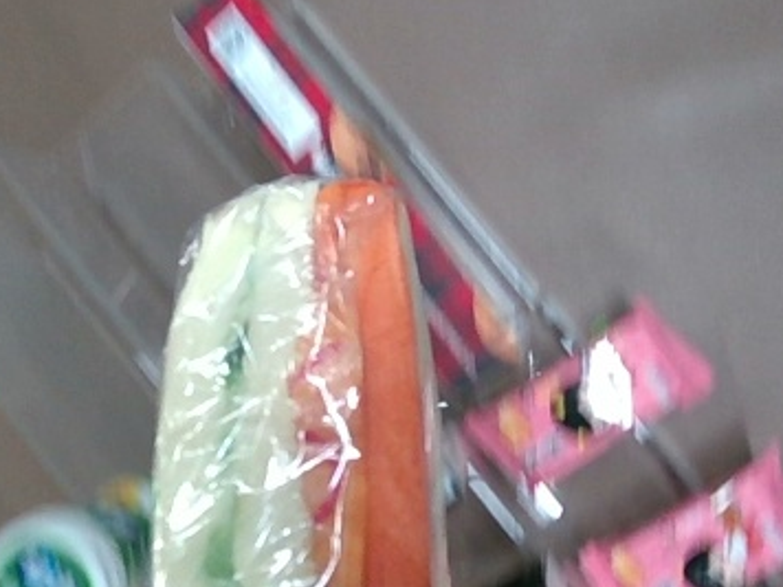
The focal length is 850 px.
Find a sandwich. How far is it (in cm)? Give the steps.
Position in the image: (295, 535)
Edges: (155, 530), (446, 559)
Apparent size = √((446 - 155)² + (559 - 530)²) = 292 px
Real size ≈ 4.3 cm
Depth = focal length × real size / apparent size = 850 × 4.3 / 292 = 12.5 cm
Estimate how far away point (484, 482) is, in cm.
51.0
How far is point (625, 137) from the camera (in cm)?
49.4
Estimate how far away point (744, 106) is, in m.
0.481
